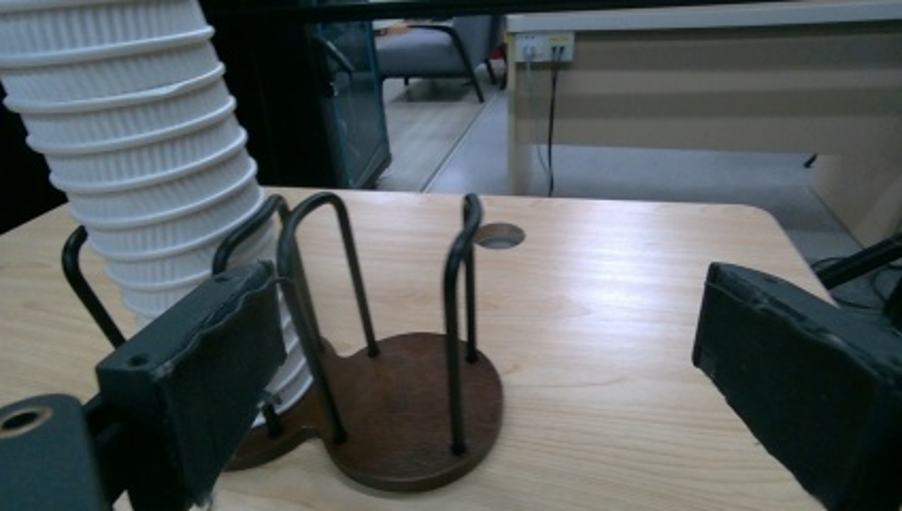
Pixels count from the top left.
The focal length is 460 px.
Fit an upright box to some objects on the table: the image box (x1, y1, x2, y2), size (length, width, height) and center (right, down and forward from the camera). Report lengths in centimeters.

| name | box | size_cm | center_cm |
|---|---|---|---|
| brown wooden cup holder | [213, 192, 502, 492] | [17.7, 11.3, 12.2] | [-2.4, 3.5, 24.9] |

